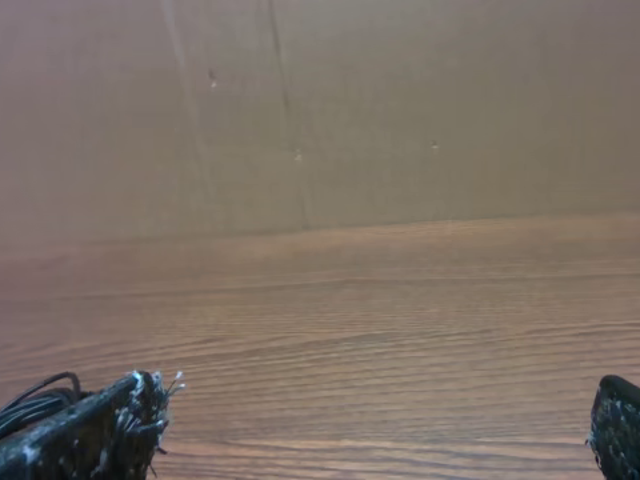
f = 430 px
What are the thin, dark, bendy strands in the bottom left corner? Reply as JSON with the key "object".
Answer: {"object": "wires"}
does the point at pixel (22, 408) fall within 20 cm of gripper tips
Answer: no
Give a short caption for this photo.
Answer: Bare wooden surface between worn gripper fingers
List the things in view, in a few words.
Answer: Wood-grain surface, plain upright panel, two dark gripper fingers, black wires
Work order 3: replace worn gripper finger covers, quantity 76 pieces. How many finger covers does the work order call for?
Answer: 76 pieces
